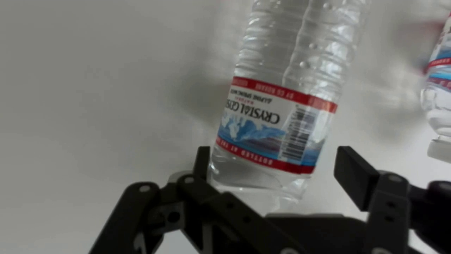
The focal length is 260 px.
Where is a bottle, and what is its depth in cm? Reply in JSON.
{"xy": [285, 98], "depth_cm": 12.5}
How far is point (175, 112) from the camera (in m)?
0.182
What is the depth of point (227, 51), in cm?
17.9
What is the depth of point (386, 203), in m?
0.094
